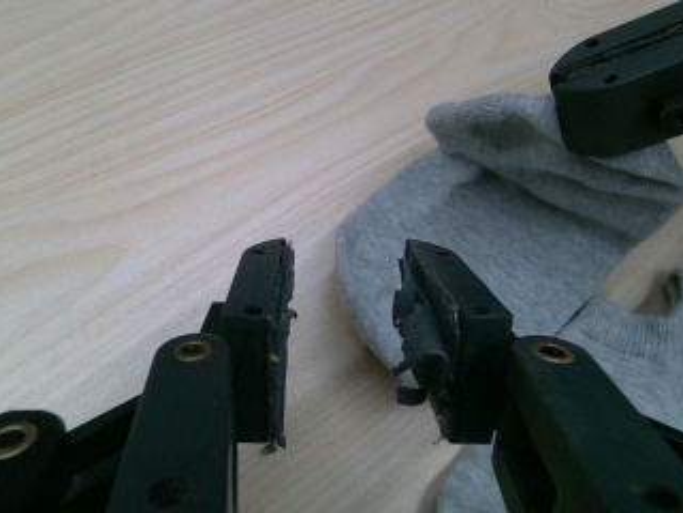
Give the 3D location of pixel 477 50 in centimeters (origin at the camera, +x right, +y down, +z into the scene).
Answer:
(7.0, -10.7, 24.6)

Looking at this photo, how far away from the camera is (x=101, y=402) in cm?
12.4

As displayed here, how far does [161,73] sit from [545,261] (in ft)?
0.573

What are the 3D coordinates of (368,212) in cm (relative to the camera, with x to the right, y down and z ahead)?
(0.9, -1.6, 17.0)

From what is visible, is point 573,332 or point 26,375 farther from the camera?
point 573,332

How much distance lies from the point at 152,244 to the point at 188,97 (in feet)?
0.249

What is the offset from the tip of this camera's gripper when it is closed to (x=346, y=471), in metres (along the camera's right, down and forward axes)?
(0.000, 0.051, 0.013)

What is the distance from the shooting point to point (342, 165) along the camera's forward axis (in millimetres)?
187

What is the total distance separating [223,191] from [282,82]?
6.9 cm

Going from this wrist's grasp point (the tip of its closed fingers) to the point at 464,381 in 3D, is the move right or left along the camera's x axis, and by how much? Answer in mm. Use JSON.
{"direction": "right", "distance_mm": 17}

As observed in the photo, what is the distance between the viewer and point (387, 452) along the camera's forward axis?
13.1 centimetres

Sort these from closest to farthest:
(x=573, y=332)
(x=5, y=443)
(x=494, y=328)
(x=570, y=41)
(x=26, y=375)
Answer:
1. (x=5, y=443)
2. (x=494, y=328)
3. (x=26, y=375)
4. (x=573, y=332)
5. (x=570, y=41)

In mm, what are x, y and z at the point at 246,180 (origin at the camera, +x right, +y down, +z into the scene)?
(-36, -29, 174)

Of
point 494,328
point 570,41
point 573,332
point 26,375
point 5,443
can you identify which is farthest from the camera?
point 570,41

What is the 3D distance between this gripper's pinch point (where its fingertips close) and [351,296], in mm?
30

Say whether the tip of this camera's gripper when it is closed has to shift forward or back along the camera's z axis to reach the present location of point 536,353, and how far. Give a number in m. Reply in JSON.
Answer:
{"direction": "back", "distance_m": 0.046}

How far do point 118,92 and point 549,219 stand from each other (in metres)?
0.178

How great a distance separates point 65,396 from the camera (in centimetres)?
12.3

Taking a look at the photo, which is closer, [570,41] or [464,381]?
[464,381]

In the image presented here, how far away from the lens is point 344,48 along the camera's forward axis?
0.752 ft

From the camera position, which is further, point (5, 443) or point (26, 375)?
point (26, 375)

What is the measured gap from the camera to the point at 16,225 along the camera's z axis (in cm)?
14.8

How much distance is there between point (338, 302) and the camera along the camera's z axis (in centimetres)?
15.3

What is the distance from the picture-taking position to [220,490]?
45 mm

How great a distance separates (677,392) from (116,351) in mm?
170

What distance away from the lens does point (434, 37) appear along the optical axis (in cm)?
24.7

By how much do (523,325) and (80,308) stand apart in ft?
0.457
